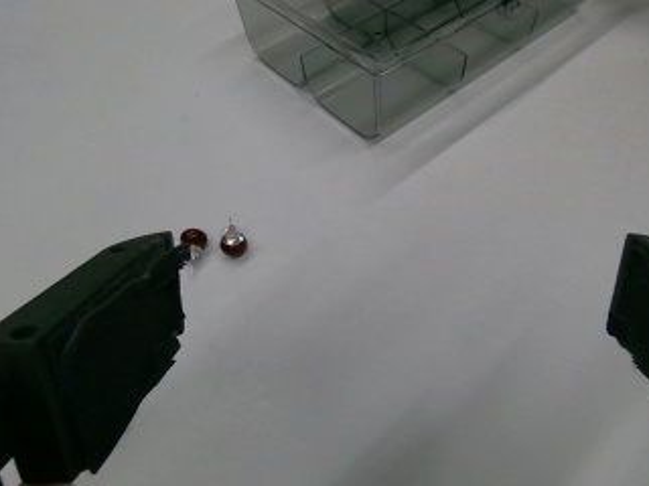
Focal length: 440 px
- Pixel (540, 179) to pixel (609, 61), how far in m? Roughly is fine. Digits only.
= 0.11
- Pixel (175, 270) to pixel (609, 84), how far in m? Roughly is fine. Digits only.
= 0.26
- Pixel (378, 116) to pixel (21, 69), how far in m? Roughly is fine. Digits only.
= 0.24
- Report the depth value at pixel (378, 116). In m, please. Roughly is fine. Digits only.
= 0.21
- Which object, pixel (609, 61) or pixel (540, 179), has more distance to the camera?
= pixel (609, 61)
- What's the depth of pixel (593, 426) in this frame in m? Roughly is fine. Digits only.
= 0.14
- Pixel (609, 84) is how far from the camera in m? Roughly is fine. Digits only.
= 0.23
